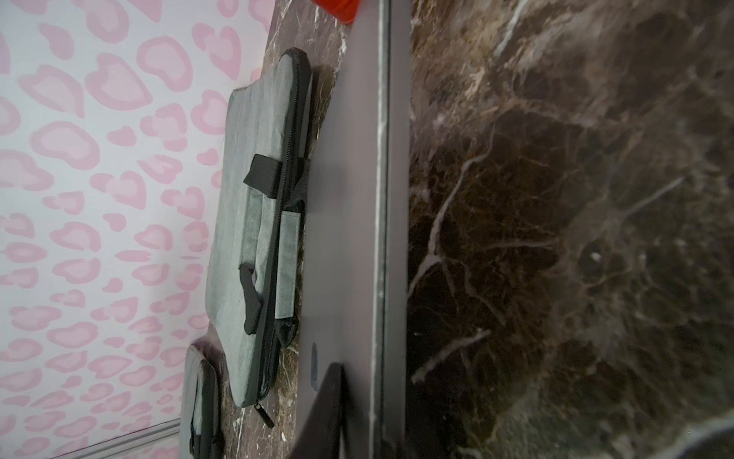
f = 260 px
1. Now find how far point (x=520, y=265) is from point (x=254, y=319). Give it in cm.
The distance is about 26.4 centimeters.
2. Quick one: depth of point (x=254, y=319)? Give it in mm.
About 282 millimeters.
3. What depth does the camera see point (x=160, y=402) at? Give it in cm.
Around 75.0 centimeters.
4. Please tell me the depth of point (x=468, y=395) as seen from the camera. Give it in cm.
13.4 centimeters.
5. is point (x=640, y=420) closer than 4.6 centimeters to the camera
no
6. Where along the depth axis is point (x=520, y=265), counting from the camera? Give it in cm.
Somewhere near 11.9 centimeters.
